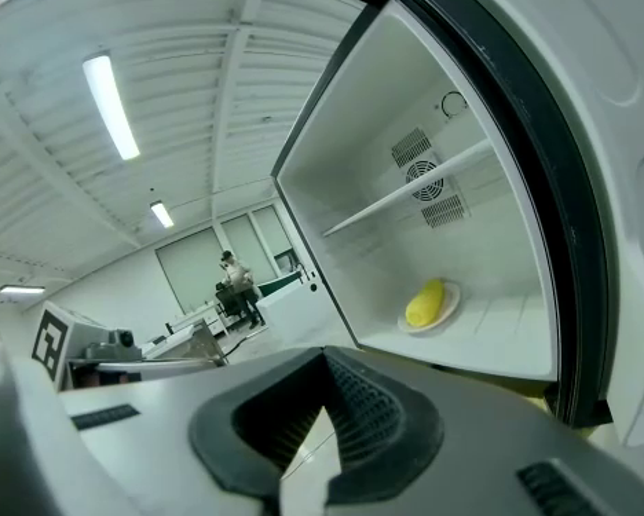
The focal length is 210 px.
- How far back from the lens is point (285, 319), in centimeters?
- 264.0 cm
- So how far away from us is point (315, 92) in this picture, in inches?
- 9.4 in
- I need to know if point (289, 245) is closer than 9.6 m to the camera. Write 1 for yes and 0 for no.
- 1
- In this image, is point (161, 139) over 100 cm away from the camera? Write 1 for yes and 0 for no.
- 1
